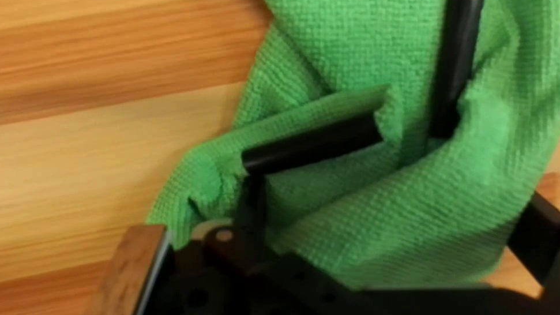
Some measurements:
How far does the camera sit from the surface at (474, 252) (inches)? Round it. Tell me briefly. The surface at (474, 252) sits about 5 inches away.
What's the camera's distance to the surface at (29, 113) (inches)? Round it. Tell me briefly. It's 7 inches away.
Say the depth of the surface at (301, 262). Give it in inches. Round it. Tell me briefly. It's about 4 inches away.
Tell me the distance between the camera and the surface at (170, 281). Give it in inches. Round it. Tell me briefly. The depth is 4 inches.
